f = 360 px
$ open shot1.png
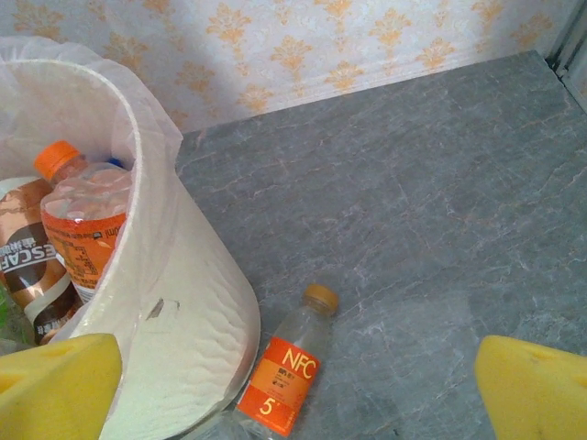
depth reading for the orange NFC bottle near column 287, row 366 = 13.7 inches.
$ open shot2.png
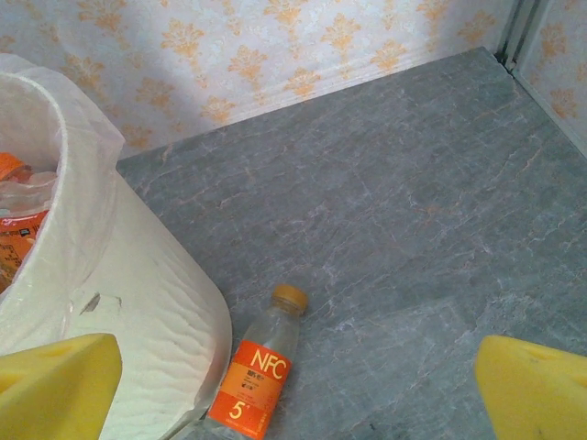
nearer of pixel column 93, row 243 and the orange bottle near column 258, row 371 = Pixel column 93, row 243.
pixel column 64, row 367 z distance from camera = 2.8 inches.
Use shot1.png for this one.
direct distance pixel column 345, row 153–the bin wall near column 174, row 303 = 15.0 inches.
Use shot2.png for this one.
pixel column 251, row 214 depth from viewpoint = 19.8 inches.
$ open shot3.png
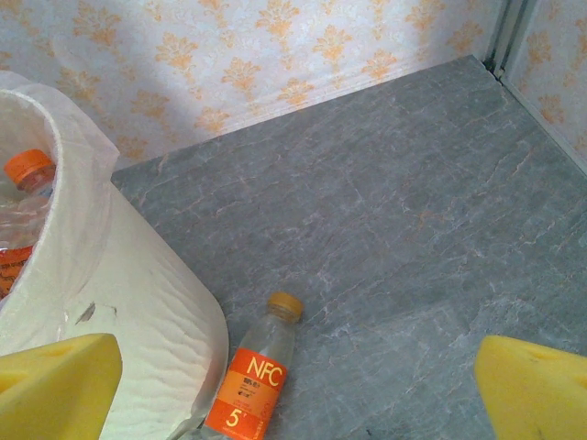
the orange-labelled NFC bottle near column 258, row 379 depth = 13.6 inches.
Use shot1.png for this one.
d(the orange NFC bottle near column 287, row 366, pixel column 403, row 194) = 10.6 inches.
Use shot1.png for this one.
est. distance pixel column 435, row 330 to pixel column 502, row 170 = 9.2 inches.
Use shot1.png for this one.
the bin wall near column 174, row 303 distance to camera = 8.2 inches.
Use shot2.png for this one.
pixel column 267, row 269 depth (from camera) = 18.1 inches.
